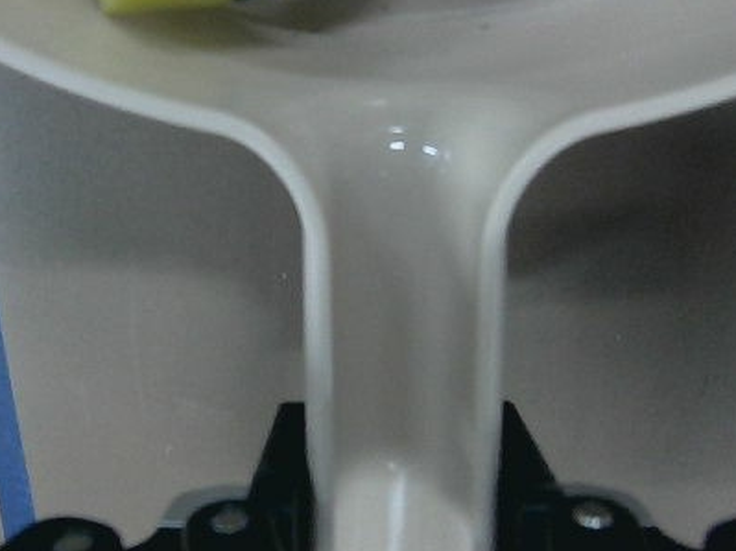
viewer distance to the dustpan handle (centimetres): 14.8
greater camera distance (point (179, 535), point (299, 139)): point (299, 139)
